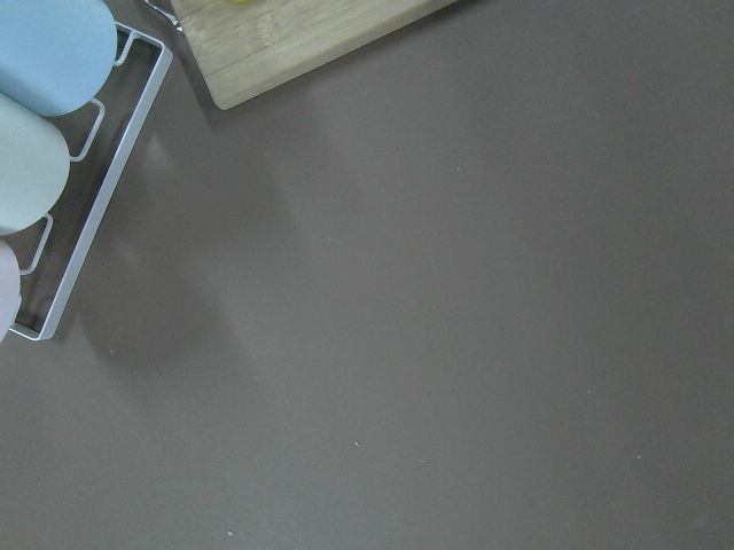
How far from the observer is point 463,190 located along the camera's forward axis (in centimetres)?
36.0

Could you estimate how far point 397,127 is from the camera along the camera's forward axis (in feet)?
1.20

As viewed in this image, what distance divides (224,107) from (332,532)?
30.1 cm

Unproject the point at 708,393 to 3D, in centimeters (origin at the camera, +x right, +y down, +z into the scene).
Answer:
(22.2, 7.5, 34.7)

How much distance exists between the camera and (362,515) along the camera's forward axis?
0.36m

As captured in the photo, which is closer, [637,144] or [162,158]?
[637,144]

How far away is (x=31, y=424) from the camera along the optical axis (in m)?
0.38

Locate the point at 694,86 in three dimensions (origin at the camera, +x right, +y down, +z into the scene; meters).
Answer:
(0.215, -0.127, 0.350)

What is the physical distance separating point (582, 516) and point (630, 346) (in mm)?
117

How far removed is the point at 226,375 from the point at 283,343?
0.152 feet

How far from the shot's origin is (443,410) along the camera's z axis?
359 millimetres

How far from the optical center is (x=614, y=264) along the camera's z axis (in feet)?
1.16

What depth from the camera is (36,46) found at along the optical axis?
260mm

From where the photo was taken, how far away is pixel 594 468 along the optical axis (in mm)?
352

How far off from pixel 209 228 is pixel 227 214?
0.053 ft

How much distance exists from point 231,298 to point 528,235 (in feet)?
0.68

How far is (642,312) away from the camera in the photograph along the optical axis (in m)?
0.35

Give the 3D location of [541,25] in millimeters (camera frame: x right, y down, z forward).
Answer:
(117, -170, 358)

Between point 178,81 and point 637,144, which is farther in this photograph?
point 178,81

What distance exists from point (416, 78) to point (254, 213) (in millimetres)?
145
